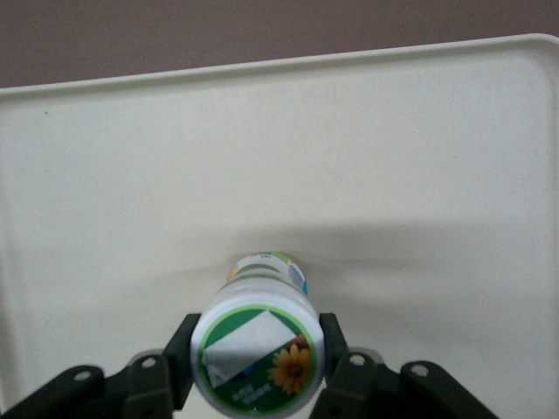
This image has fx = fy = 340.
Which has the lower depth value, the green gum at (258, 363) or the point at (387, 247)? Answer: the green gum at (258, 363)
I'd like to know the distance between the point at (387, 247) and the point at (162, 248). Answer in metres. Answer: approx. 0.148 metres
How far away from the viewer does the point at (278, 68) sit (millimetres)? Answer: approx. 210 millimetres
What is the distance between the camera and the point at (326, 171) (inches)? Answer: approx. 8.5 inches
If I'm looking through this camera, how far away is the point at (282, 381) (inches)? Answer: approx. 5.1 inches
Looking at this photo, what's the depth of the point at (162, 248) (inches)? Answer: approx. 8.7 inches
